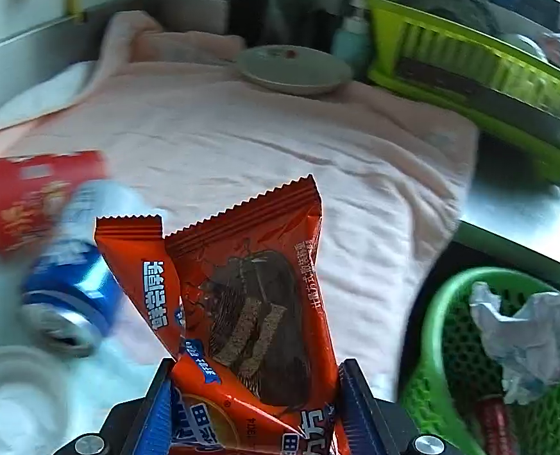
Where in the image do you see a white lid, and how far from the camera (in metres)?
[4,412], 0.176 metres

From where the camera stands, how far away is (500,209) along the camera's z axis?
1.437 feet

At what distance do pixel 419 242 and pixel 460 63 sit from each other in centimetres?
29.2

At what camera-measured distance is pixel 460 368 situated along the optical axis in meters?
0.480

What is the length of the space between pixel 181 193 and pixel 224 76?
29.0cm

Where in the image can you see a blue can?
(74,291)

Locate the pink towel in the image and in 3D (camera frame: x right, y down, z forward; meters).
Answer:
(231, 143), at (-0.052, -0.093, 0.426)

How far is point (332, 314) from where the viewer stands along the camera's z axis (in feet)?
0.895

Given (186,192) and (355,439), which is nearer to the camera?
(355,439)

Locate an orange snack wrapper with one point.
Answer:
[251,316]

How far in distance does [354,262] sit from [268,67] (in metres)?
0.404

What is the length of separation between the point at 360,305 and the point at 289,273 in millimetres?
183

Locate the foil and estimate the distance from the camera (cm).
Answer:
(539, 335), 24.5 cm

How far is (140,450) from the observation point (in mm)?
69

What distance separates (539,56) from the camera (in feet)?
1.666

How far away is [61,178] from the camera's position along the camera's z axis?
0.860 feet

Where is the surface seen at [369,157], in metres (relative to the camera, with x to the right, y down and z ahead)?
(0.102, -0.081, 0.440)

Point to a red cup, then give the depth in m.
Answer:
(39, 201), 0.249 m

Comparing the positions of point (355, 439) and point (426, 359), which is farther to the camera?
point (426, 359)

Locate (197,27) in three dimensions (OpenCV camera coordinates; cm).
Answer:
(-14.3, -36.7, 64.6)

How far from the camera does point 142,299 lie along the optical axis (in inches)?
4.46

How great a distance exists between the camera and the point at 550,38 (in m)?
0.550
